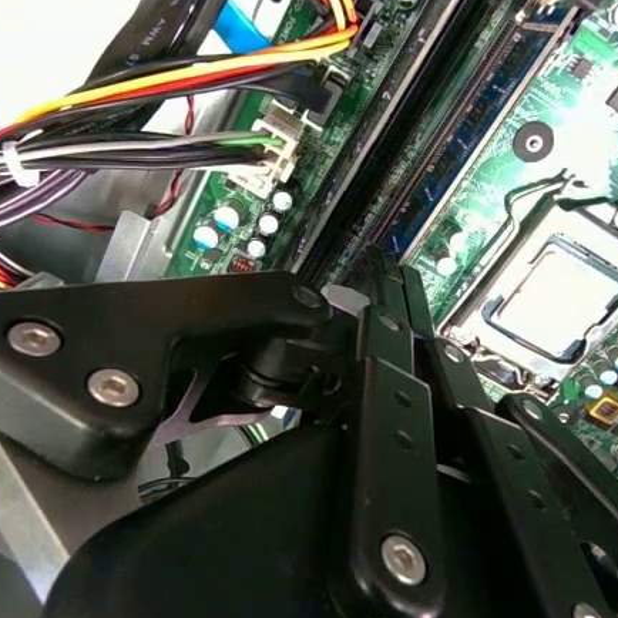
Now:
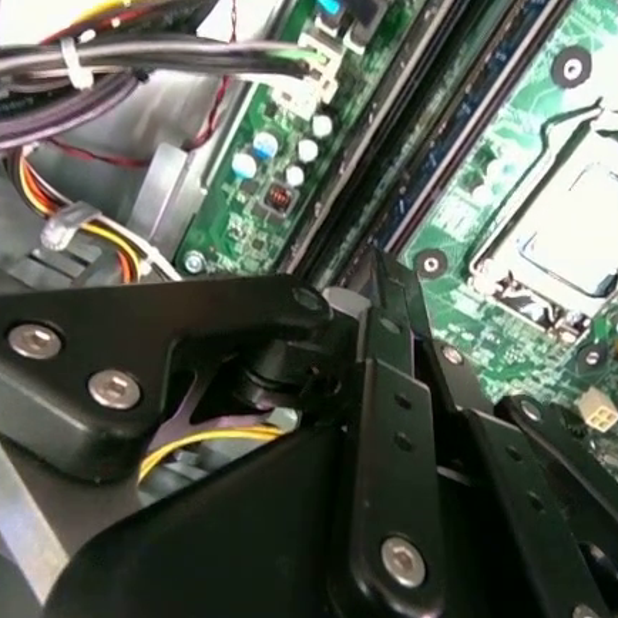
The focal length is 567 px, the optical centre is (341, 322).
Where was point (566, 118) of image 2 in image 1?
[529, 190]
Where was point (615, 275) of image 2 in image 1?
[583, 341]
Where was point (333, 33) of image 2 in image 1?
[291, 111]
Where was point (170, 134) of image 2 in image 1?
[134, 200]
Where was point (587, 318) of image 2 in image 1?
[556, 381]
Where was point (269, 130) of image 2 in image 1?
[231, 201]
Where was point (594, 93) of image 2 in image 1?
[557, 165]
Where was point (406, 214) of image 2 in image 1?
hidden
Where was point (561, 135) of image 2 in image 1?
[525, 206]
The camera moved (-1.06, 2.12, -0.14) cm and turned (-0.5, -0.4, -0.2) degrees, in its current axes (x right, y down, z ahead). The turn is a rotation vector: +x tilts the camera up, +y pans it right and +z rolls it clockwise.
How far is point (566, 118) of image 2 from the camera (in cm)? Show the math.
In image 1: (529, 190)
Lens distortion: small
Without the rotation = (529, 190) rotated by (0.5, 0.4, 0.2) degrees = (534, 185)
Disparity in y = 185 − 118 = 67 px
Pixels from centre = 185 − 322 = -137 px
Depth = (focal length × move down − pixels from centre × move ahead) / disparity = (567 × 2.12 − (-137) × (-0.14)) / 67 = (1202.04 − 19.18) / 67 = 1182.86 / 67 = 17.7 cm
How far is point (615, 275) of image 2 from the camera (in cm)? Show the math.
In image 1: (583, 341)
Lens distortion: small
Without the rotation = (583, 341) rotated by (0.5, 0.4, 0.2) degrees = (588, 337)
Disparity in y = 337 − 275 = 62 px
Pixels from centre = 337 − 322 = 15 px
Depth = (focal length × move down − pixels from centre × move ahead) / disparity = (567 × 2.12 − 15 × (-0.14)) / 62 = (1202.04 − (-2.1)) / 62 = 1204.14 / 62 = 19.4 cm
